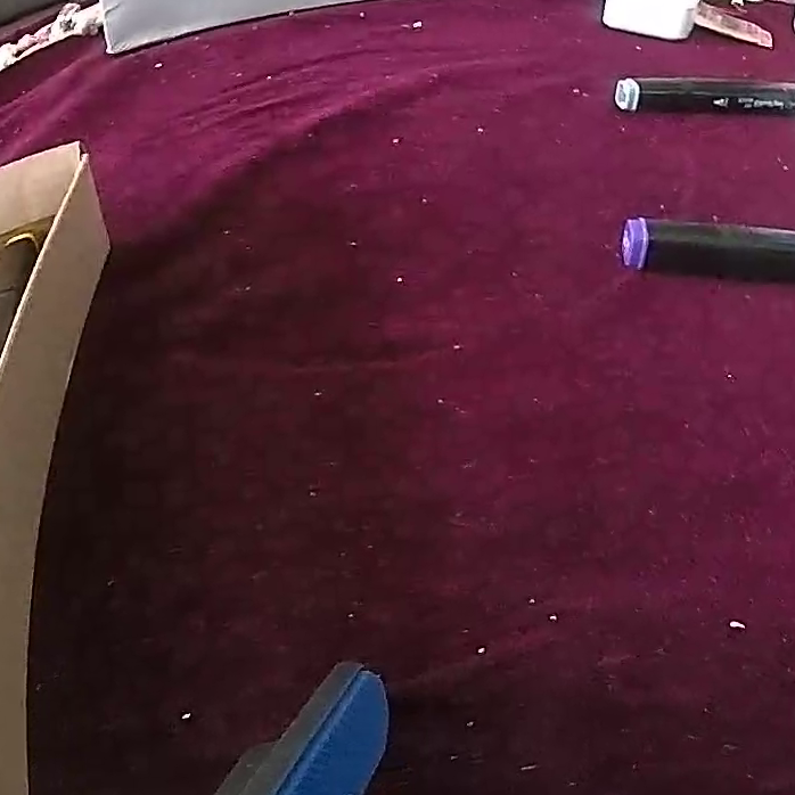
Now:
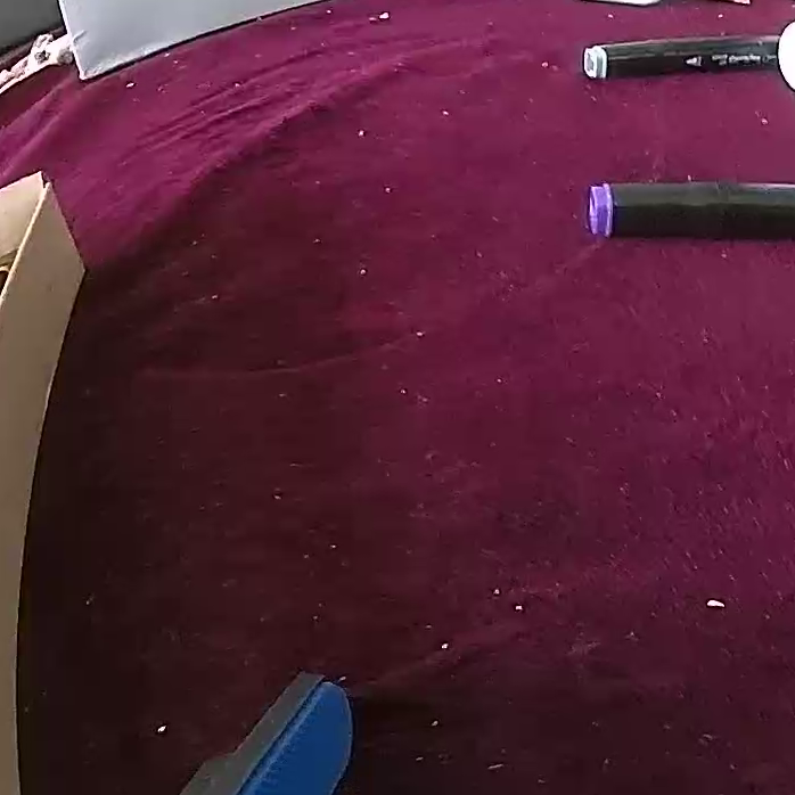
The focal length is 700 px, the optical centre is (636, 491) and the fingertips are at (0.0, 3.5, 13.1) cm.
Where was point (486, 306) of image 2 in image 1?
[523, 326]
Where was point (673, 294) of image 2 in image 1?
[700, 329]
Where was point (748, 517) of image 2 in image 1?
[768, 546]
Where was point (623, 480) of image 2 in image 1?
[653, 503]
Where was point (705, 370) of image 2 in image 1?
[729, 405]
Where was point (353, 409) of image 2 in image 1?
[392, 414]
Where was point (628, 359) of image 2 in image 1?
[658, 388]
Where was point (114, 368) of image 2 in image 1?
[142, 349]
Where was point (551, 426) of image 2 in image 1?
[586, 447]
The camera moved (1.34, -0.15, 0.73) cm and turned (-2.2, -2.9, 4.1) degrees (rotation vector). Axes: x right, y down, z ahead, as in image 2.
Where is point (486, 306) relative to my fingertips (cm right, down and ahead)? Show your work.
Same point in image 1: (523, 326)
Lens distortion: small
With the camera's turn undone = (523, 326) rotated by (2.2, 2.9, -4.1) degrees = (546, 306)
Parallax in x = 546 - 486 = 60 px
Pixels from centre = 546 - 636 = -90 px
Depth = (focal length * move right - pixels from centre * move ahead) / parallax = (700 * 1.34 - (-90) * 0.73) / 60 = (938 - (-65.7)) / 60 = 1003.7 / 60 = 16.7 cm
Right of the camera ≈ -3.7 cm
Down from the camera ≈ -4.6 cm
Offset = (right, down, depth) - fingertips = (-3.7, -4.6, 16.7) - (0.0, 3.5, 13.1) = (-3.7, -8.1, 3.6) cm
Would closing now pinch that exact spot? no
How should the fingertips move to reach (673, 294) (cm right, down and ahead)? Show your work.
Same point in image 1: (700, 329)
Lens distortion: small
With the camera's turn undone = (700, 329) rotated by (2.2, 2.9, -4.1) degrees = (724, 294)
Parallax in x = 724 - 673 = 51 px
Pixels from centre = 724 - 636 = 88 px
Depth = (focal length * move right - pixels from centre * move ahead) / parallax = (700 * 1.34 - 88 * 0.73) / 51 = (938 - 64.24) / 51 = 873.76 / 51 = 17.1 cm
Right of the camera = (x - centre x) * depth / focal length = (673 - 636) * 17.1 / 700 = 0.9 cm
Down from the camera = (y - centre y) * depth / focal length = (294 - 491) * 17.1 / 700 = -4.8 cm
Offset = (right, down, depth) - fingertips = (0.9, -4.8, 17.1) - (0.0, 3.5, 13.1) = (0.9, -8.3, 4.0) cm
Would closing now pinch that exact spot? no
